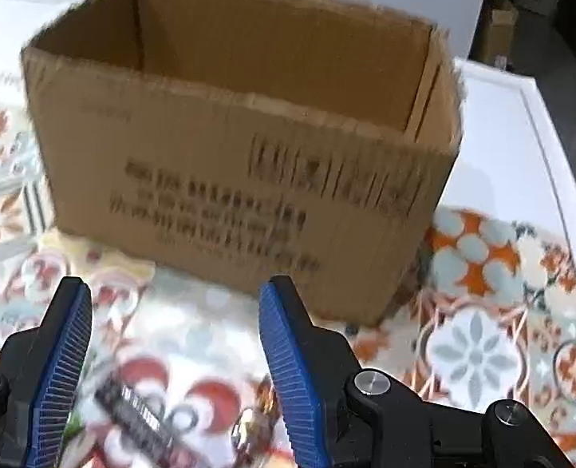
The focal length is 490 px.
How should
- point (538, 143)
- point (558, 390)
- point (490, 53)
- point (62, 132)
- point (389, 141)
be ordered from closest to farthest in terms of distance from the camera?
point (389, 141) → point (62, 132) → point (558, 390) → point (538, 143) → point (490, 53)

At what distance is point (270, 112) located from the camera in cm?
21.1

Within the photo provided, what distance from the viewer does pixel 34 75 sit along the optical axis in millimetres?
226

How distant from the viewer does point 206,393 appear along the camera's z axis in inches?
10.92

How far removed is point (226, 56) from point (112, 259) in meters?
0.174

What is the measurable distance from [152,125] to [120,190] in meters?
0.062

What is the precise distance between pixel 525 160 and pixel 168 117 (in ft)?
1.314

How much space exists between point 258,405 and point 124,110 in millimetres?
177

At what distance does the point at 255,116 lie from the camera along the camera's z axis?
21.4cm

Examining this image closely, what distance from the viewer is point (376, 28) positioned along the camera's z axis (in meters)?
0.313

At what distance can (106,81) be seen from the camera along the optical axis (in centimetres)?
21.8

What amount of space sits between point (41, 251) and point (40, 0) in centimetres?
49.9

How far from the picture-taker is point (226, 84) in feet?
1.226

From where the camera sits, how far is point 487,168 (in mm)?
458

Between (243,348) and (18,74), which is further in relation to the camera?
(18,74)

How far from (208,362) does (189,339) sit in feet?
0.066

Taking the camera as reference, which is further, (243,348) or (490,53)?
(490,53)

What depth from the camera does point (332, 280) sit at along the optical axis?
0.941 ft

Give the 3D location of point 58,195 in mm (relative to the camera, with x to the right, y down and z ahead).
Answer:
(-150, -23, 298)

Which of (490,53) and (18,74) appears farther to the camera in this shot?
(490,53)

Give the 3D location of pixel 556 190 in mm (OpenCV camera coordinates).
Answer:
(279, -32, 451)

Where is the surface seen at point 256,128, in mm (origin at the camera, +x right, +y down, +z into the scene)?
(-14, -47, 219)

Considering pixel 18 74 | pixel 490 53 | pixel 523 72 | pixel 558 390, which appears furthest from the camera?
pixel 523 72
